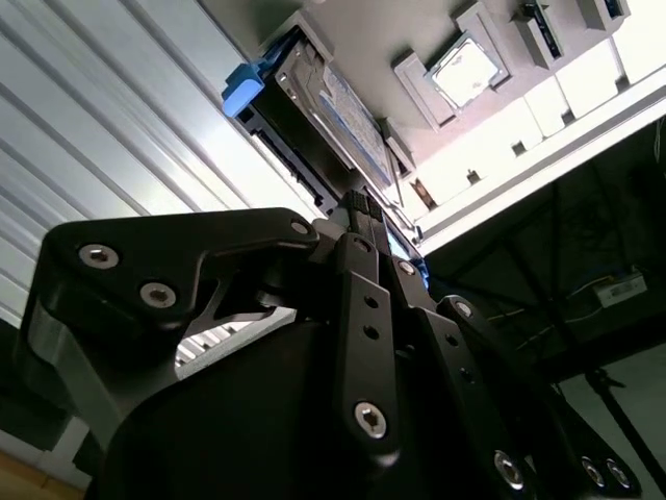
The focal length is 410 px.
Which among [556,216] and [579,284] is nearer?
[556,216]

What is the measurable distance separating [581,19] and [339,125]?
0.197 m

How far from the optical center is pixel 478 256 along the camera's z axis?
1288 millimetres

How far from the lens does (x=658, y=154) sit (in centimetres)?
113.5

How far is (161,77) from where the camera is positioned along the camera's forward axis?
29.2 cm

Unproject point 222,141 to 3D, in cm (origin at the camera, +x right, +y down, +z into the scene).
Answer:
(-8.5, -8.3, 31.8)

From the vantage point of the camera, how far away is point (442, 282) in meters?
1.321

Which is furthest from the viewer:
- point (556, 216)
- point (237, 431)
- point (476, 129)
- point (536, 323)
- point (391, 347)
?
point (536, 323)

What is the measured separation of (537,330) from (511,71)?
1448 mm

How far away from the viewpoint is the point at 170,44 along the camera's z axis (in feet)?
0.920

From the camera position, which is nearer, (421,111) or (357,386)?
(357,386)

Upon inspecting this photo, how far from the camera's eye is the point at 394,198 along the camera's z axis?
0.189 metres

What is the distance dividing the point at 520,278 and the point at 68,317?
1427 millimetres

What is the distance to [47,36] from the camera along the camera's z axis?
27.8cm

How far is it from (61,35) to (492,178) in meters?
0.331

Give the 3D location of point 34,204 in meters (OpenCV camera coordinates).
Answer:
(-0.254, -0.037, 0.348)

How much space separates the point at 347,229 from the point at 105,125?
262 mm

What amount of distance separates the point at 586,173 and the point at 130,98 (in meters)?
1.233

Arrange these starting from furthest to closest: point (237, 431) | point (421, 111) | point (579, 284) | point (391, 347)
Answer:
1. point (579, 284)
2. point (421, 111)
3. point (391, 347)
4. point (237, 431)

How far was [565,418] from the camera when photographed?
9.1cm

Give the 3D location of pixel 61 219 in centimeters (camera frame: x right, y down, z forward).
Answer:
(-23.5, -2.5, 35.6)

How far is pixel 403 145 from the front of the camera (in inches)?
11.85

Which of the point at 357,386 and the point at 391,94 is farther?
the point at 391,94
